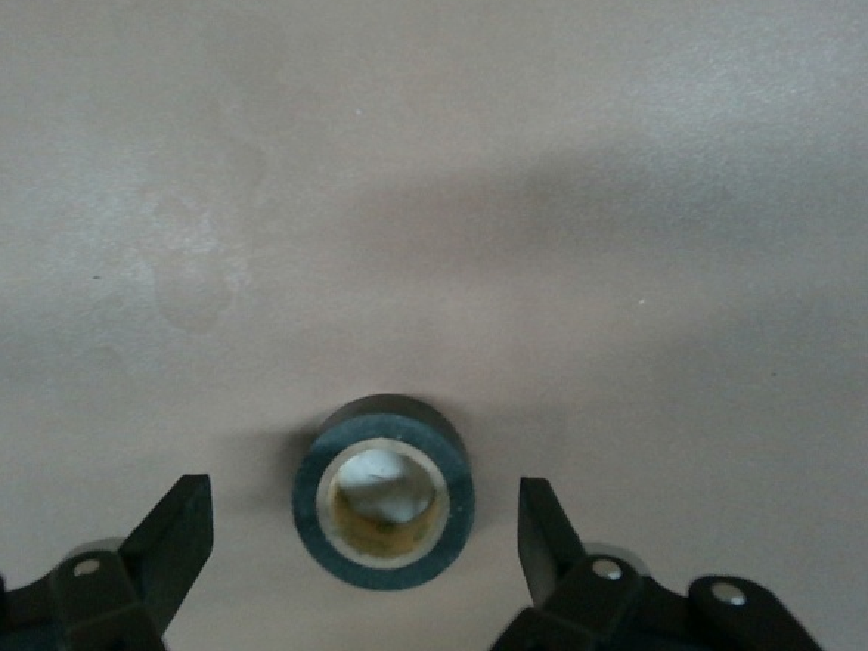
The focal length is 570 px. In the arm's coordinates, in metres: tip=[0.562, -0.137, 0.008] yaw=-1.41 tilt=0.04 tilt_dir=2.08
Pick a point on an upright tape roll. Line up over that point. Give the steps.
Upright tape roll: pixel (381, 492)
Spot straight below the gripper: (369, 494)
Offset right in the image ≈ 0.004 m
Offset up in the image ≈ 0.001 m
Image right, in the arm's axes = (cos(yaw), sin(yaw)) = (cos(-1.41), sin(-1.41)) = (0.160, -0.987)
Image up, in the arm's axes = (-sin(yaw), cos(yaw)) = (0.987, 0.160)
Move = offset right × image right + offset up × image up = 0.004 × (0.160, -0.987) + 0.001 × (0.987, 0.160) = (0.002, -0.004) m
New position = tip + move = (0.562, -0.137) + (0.002, -0.004) = (0.564, -0.141) m
Length of the move = √(0.002² + (-0.004)²) = 0.004 m
Already lined up (within 0.02 m)? 0.004 < 0.02, so yes
